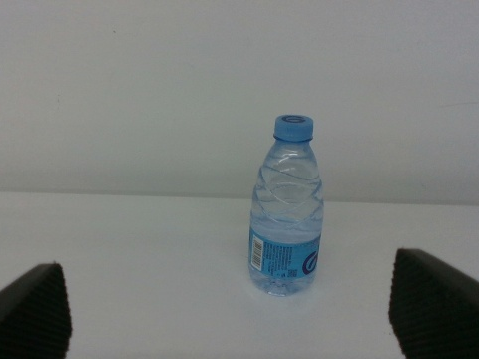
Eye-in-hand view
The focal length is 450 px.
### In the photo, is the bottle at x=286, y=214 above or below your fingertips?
Above.

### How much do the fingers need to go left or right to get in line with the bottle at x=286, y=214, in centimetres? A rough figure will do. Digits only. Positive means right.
5

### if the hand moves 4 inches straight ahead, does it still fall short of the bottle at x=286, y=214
Yes.

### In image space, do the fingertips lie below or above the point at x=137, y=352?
Above.

